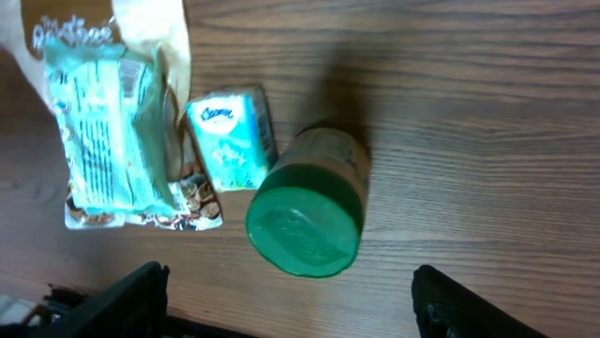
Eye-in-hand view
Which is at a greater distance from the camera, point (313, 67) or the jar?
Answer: Point (313, 67).
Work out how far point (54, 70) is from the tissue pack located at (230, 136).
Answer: 0.121 m.
